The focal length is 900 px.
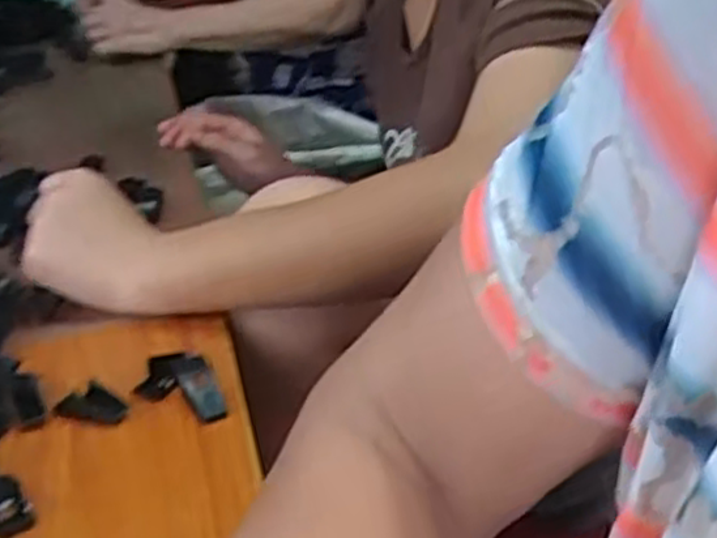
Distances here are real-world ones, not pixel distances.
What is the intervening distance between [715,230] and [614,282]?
0.03 m

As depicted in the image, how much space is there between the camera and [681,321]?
217 mm

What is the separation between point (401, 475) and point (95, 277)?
1.143 ft

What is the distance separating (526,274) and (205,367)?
30.2 centimetres

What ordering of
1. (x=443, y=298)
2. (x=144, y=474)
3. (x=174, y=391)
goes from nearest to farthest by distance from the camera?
1. (x=443, y=298)
2. (x=144, y=474)
3. (x=174, y=391)

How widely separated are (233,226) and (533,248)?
34.6 cm

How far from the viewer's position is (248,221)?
56.2 centimetres

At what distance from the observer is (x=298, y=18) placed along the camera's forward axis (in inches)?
51.01

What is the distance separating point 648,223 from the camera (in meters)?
0.22

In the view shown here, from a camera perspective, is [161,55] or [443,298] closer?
[443,298]

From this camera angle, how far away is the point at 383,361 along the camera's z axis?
0.30 metres

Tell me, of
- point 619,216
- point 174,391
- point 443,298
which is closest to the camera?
point 619,216

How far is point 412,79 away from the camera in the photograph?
0.82 metres

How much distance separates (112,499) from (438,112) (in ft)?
1.37

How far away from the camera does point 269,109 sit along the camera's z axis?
1.36 m

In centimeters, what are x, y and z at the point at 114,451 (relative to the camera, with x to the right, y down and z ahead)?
(-12.6, 9.4, 46.9)

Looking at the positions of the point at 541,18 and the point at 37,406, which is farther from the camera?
the point at 541,18

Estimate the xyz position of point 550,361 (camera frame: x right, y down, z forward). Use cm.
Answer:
(5.3, 2.6, 24.9)

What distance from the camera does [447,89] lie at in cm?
70.2

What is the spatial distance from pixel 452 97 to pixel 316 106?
700mm

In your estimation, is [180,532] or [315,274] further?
[315,274]

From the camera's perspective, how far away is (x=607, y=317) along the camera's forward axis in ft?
0.78

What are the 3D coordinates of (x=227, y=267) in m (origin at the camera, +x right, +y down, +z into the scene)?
(-0.080, -0.001, 0.557)
